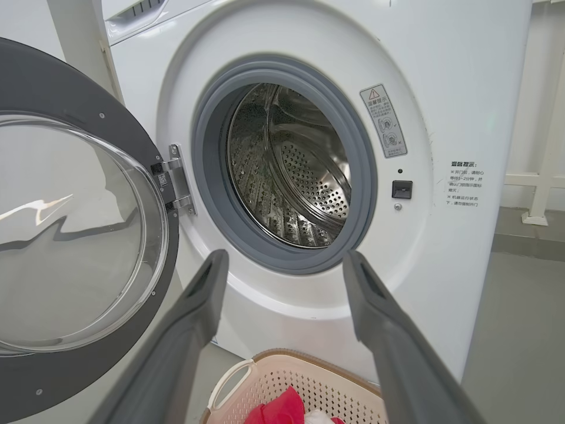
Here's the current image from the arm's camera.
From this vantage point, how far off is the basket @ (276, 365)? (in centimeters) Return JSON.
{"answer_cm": 52.9}

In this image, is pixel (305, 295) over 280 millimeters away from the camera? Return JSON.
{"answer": true}

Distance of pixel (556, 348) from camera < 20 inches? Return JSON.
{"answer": false}

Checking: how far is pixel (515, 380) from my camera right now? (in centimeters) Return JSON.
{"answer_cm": 55.7}

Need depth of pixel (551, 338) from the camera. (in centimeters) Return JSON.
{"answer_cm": 64.1}

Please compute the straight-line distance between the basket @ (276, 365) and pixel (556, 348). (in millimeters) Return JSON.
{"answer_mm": 627}

